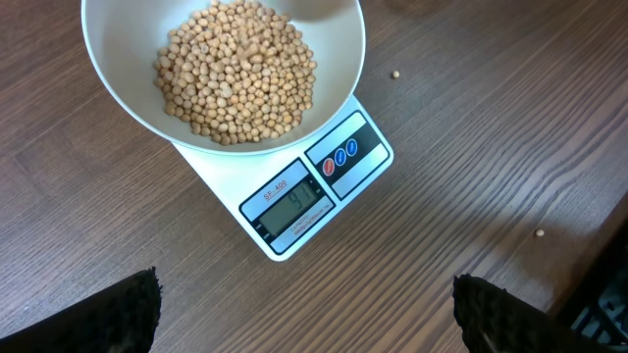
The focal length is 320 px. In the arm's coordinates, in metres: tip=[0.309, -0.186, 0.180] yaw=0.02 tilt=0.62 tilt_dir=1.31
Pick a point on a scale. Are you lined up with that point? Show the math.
Scale: at (293, 208)
Where the gripper would land if it went straight down: (272, 246)
Offset right in the image ≈ 0.017 m
Offset up in the image ≈ 0.032 m
Image right, in the arm's axes = (cos(yaw), sin(yaw)) = (cos(0.02), sin(0.02)) = (1.000, 0.020)
Image up, in the arm's axes = (-sin(yaw), cos(yaw)) = (-0.020, 1.000)
Move = offset right × image right + offset up × image up = 0.017 × (1.000, 0.020) + 0.032 × (-0.020, 1.000) = (0.016, 0.032) m
Goal = tip + move = (0.309, -0.186) + (0.016, 0.032) = (0.325, -0.154) m
Length of the move = √(0.016² + 0.032²) = 0.036 m
Lined up (within 0.02 m)? 0.036 ≥ 0.02, so no
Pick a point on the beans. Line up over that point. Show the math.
Beans: at (235, 73)
Where the gripper would land if it went straight down: (272, 246)
Offset right in the image ≈ -0.034 m
Offset up in the image ≈ 0.134 m
Image right, in the arm's axes = (cos(yaw), sin(yaw)) = (cos(0.02), sin(0.02)) = (1.000, 0.020)
Image up, in the arm's axes = (-sin(yaw), cos(yaw)) = (-0.020, 1.000)
Move = offset right × image right + offset up × image up = -0.034 × (1.000, 0.020) + 0.134 × (-0.020, 1.000) = (-0.037, 0.133) m
Goal = tip + move = (0.309, -0.186) + (-0.037, 0.133) = (0.272, -0.053) m
Length of the move = √((-0.037)² + 0.133²) = 0.138 m
Lined up to begin with (within 0.02 m)? 0.138 ≥ 0.02, so no
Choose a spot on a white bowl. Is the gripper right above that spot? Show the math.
White bowl: at (108, 49)
Where the gripper would land if it went straight down: (272, 246)
Offset right in the image ≈ -0.105 m
Offset up in the image ≈ 0.119 m
Image right, in the arm's axes = (cos(yaw), sin(yaw)) = (cos(0.02), sin(0.02)) = (1.000, 0.020)
Image up, in the arm's axes = (-sin(yaw), cos(yaw)) = (-0.020, 1.000)
Move = offset right × image right + offset up × image up = -0.105 × (1.000, 0.020) + 0.119 × (-0.020, 1.000) = (-0.107, 0.117) m
Goal = tip + move = (0.309, -0.186) + (-0.107, 0.117) = (0.202, -0.069) m
Length of the move = √((-0.107)² + 0.117²) = 0.159 m
Lined up (within 0.02 m)? 0.159 ≥ 0.02, so no
